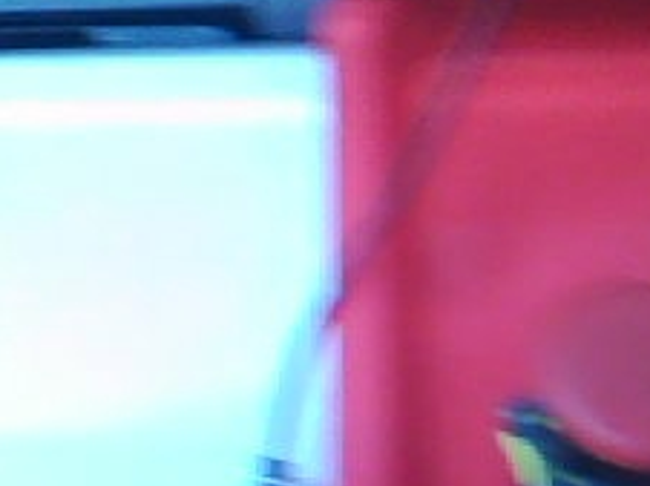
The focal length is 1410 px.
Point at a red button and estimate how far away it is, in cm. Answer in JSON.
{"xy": [634, 366], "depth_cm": 27.9}
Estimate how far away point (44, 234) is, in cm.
40.3
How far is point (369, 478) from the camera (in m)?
0.325
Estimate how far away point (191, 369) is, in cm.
37.8
